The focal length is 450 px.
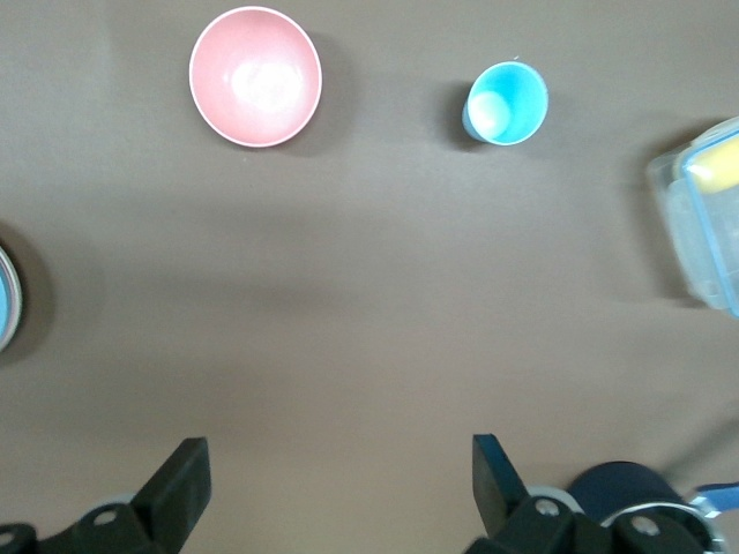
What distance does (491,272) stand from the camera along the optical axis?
549 mm

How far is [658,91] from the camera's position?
50.4 cm

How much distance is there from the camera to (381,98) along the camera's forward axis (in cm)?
50.7

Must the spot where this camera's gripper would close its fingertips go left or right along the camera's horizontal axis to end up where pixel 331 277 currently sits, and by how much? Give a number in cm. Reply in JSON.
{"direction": "left", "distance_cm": 3.9}

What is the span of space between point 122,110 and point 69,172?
10.0 cm

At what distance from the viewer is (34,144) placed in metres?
0.518

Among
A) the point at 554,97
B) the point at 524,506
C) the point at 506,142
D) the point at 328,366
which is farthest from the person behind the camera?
the point at 328,366

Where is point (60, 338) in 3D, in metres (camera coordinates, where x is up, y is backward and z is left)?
(-0.077, -0.570, 0.401)

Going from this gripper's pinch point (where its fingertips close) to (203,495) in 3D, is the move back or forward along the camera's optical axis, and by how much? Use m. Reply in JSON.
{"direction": "back", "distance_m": 0.019}

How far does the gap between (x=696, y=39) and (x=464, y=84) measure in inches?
10.25

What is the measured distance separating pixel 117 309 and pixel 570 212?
57.5 cm

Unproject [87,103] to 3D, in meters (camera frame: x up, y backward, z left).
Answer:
(0.202, -0.509, 0.328)

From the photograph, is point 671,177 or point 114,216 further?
point 114,216

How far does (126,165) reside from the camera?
1.718ft

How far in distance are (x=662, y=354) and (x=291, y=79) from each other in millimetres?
569

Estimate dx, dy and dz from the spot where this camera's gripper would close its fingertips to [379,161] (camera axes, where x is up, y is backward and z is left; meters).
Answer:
(0.197, -0.358, -0.019)

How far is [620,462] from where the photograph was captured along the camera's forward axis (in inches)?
23.78

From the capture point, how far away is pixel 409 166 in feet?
1.715

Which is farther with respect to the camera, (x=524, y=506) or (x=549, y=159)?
(x=549, y=159)

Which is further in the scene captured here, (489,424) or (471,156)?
(489,424)

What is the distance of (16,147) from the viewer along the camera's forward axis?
519 mm

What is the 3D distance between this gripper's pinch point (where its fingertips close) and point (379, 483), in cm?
50.2

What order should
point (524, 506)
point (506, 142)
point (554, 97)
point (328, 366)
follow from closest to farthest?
point (524, 506) → point (506, 142) → point (554, 97) → point (328, 366)

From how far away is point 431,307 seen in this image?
1.828 ft

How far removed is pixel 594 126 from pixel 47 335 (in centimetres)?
72.0

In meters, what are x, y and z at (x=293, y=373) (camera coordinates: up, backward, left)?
(-0.122, -0.578, 0.102)

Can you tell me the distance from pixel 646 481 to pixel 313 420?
1.430 ft
